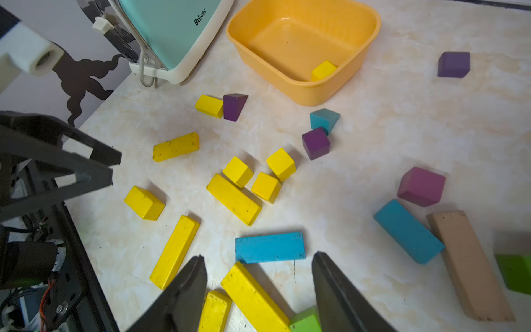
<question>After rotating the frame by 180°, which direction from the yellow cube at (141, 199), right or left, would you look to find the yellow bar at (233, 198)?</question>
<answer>left</answer>
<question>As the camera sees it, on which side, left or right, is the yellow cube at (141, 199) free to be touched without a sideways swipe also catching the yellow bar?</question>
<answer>left</answer>
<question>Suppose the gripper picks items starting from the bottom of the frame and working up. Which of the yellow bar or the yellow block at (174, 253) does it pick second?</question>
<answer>the yellow bar</answer>
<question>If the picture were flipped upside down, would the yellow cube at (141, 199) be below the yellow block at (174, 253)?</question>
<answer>yes</answer>
